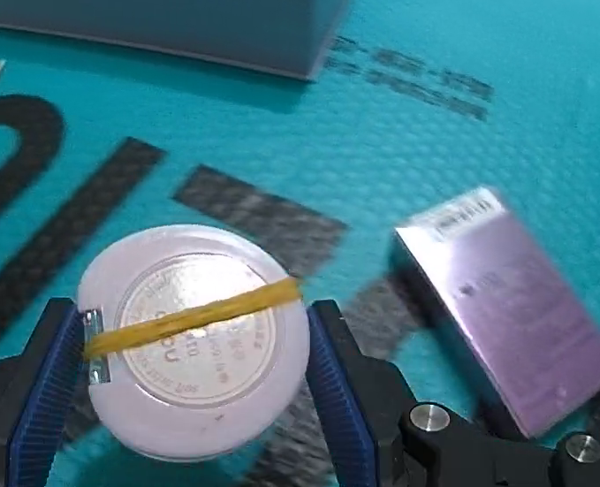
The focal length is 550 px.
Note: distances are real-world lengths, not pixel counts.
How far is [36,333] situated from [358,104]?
20.0 cm

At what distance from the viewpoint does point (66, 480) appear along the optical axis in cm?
15.0

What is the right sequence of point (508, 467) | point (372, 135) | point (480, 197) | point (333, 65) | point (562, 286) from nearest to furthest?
point (508, 467)
point (562, 286)
point (480, 197)
point (372, 135)
point (333, 65)

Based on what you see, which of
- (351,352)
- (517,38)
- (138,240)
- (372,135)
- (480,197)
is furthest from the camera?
(517,38)

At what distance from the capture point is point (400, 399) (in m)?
0.090

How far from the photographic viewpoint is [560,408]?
0.517 feet

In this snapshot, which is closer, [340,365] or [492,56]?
[340,365]

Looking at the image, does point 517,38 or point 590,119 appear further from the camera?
point 517,38

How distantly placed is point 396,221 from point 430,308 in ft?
0.134

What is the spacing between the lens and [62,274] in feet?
0.634

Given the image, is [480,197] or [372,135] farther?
[372,135]

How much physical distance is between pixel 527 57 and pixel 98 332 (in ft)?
0.933

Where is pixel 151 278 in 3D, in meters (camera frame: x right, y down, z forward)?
(-0.033, 0.008, 0.118)

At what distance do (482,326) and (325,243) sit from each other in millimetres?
69

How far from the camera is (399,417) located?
0.085 meters

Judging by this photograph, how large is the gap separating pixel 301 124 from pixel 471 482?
0.200 meters

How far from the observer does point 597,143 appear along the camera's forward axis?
251mm

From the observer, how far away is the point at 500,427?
0.166 m

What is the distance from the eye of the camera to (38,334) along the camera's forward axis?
0.095 meters

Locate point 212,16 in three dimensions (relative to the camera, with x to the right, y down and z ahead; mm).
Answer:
(-41, -113, 252)

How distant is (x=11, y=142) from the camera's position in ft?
0.766

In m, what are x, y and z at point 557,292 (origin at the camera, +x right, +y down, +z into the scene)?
(0.094, 0.020, 0.182)

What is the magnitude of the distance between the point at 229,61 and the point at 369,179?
0.104 metres
